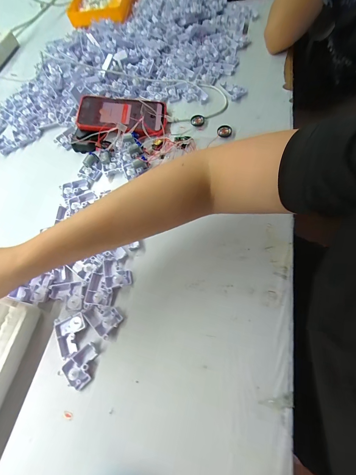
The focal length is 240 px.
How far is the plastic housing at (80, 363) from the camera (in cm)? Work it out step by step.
Edge pixels: (64, 376), (98, 349)
True span ≈ 5.5 cm
Span in pixels = sqrt((98 - 64)^2 + (376 - 349)^2) = 43 px
Distance from the camera = focal length * true span / span in pixels = 240 * 5.5 / 43 = 30.7 cm
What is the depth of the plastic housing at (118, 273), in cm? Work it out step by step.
Edge pixels: (103, 274), (132, 274)
True span ≈ 4.1 cm
Span in pixels = 132 - 103 = 29 px
Distance from the camera = focal length * true span / span in pixels = 240 * 4.1 / 29 = 33.9 cm
